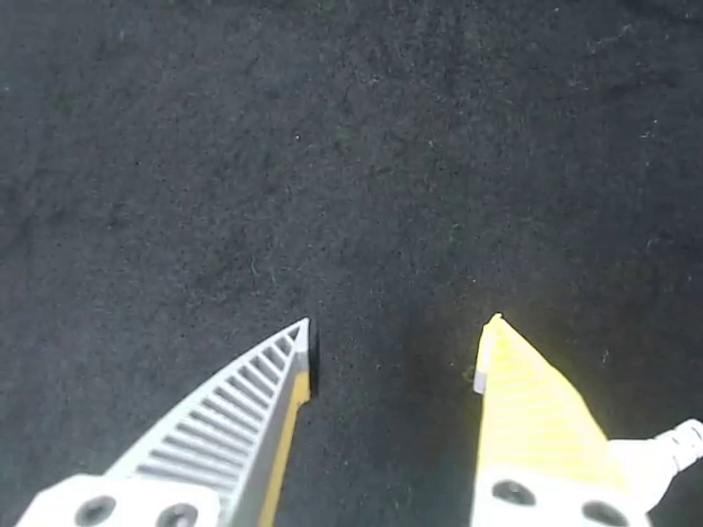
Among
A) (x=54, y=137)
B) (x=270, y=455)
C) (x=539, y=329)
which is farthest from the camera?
(x=54, y=137)

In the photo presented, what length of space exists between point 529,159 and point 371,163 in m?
0.053

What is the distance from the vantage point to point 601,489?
73 millimetres

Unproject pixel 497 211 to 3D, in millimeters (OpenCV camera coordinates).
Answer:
(52, -15, 166)

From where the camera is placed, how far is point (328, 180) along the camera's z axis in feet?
0.563

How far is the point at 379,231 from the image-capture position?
16.7cm

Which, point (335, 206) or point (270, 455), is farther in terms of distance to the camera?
point (335, 206)

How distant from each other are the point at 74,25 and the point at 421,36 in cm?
12.9

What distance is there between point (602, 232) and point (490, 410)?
9.5cm

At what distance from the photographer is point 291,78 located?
0.178 metres

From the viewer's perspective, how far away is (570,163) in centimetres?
16.6

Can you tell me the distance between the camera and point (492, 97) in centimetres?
17.2

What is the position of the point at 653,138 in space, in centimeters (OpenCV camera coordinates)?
(10.4, -3.9, 16.6)

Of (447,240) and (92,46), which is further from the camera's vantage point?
(92,46)

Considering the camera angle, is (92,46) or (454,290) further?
(92,46)

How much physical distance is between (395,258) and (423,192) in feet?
0.080

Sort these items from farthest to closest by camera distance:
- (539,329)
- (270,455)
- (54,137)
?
(54,137)
(539,329)
(270,455)

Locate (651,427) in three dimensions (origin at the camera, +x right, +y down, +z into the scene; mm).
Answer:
(95, 52, 152)

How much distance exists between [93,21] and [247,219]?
9.8cm

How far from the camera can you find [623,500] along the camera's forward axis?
7.1 centimetres

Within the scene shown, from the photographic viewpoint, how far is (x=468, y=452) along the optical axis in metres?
0.155

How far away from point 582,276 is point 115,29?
18.7cm

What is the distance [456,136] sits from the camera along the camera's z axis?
0.559 feet
